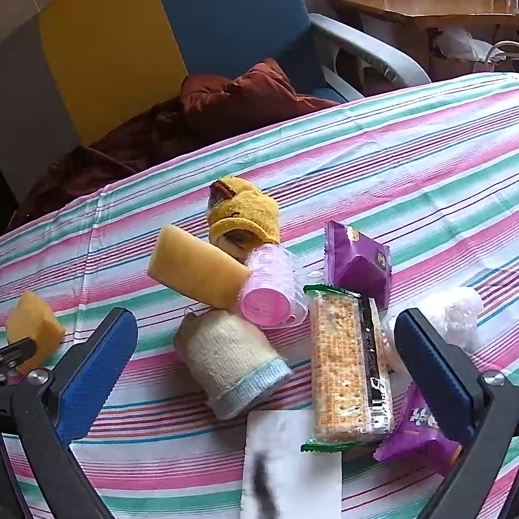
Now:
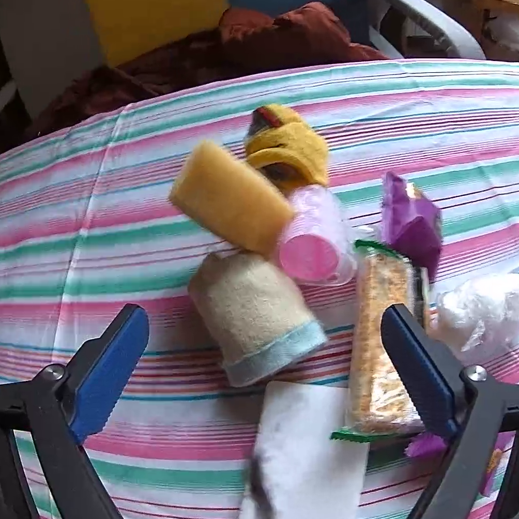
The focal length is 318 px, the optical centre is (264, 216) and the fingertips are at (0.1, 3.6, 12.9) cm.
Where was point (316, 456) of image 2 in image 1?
[298, 470]
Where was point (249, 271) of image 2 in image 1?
[218, 325]
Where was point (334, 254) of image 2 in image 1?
[285, 301]
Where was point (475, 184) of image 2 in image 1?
[420, 211]
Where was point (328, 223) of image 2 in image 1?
[278, 275]
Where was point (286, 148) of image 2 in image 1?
[239, 216]
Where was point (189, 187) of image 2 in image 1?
[160, 263]
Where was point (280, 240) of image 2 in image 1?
[240, 296]
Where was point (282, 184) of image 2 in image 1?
[242, 245]
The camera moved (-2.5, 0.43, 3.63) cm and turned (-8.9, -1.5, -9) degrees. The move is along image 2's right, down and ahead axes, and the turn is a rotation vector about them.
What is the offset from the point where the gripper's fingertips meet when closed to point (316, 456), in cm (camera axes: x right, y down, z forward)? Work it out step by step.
Match in image 1: (298, 470)
Lens distortion: too large to triangulate
Depth by eye ≈ 12.3 cm
Right of the camera ≈ 2.6 cm
Down from the camera ≈ 11.9 cm
Offset = (right, down, depth) − fingertips = (2.6, 11.9, 12.3) − (0.1, 3.6, 12.9) = (2.5, 8.3, -0.6) cm
Would closing now pinch that exact spot? no
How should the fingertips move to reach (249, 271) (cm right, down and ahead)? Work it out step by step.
Match in image 1: (218, 325)
Lens distortion: too large to triangulate
Depth by eye ≈ 16.6 cm
Right of the camera = (x − centre x) × depth ÷ focal length = (249 − 264) × 16.6 ÷ 318 = -0.8 cm
Down from the camera = (y − centre y) × depth ÷ focal length = (271 − 216) × 16.6 ÷ 318 = 2.9 cm
Offset = (right, down, depth) − fingertips = (-0.8, 2.9, 16.6) − (0.1, 3.6, 12.9) = (-0.9, -0.7, 3.7) cm
Would closing now pinch that exact spot? no
